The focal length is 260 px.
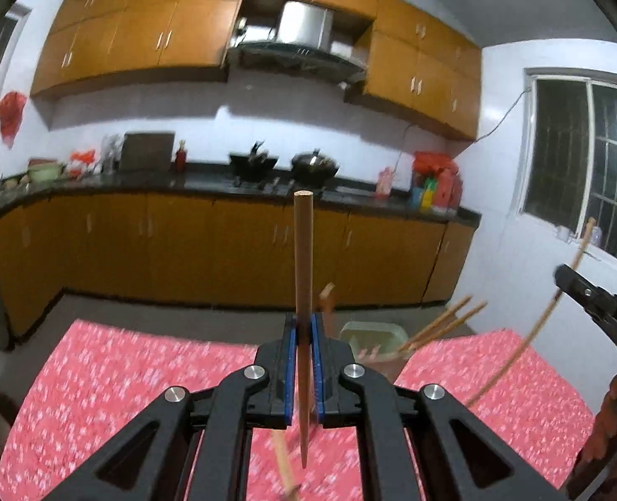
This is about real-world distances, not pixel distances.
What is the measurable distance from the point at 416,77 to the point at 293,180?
120.7cm

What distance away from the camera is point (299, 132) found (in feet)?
5.780

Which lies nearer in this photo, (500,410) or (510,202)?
(500,410)

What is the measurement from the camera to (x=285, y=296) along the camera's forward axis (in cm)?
157.5

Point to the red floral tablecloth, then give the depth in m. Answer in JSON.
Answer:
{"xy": [117, 382], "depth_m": 0.283}

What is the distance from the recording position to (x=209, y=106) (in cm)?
153.1

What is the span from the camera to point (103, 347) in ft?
1.091

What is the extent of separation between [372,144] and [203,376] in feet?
6.616

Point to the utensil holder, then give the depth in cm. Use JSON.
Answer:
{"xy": [372, 340], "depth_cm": 34.7}

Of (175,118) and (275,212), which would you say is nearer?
(275,212)

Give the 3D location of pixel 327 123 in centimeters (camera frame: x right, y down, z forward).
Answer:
(14.7, -96.1, 178.7)

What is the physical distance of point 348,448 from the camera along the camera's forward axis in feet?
0.920

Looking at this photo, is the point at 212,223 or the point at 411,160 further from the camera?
the point at 411,160

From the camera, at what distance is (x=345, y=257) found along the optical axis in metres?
1.579

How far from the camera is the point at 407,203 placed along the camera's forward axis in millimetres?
1926

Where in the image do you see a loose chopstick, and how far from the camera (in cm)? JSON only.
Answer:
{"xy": [286, 474], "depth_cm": 23.0}

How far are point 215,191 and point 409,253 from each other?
4.253 feet

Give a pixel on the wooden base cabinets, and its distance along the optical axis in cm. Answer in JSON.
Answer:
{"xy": [179, 244], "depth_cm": 128.8}

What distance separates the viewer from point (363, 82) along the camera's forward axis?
1.433m

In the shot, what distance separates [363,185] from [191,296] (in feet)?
4.975

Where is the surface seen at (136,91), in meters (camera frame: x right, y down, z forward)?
(-1.260, -1.192, 1.320)

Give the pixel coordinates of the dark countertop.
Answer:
(205,180)
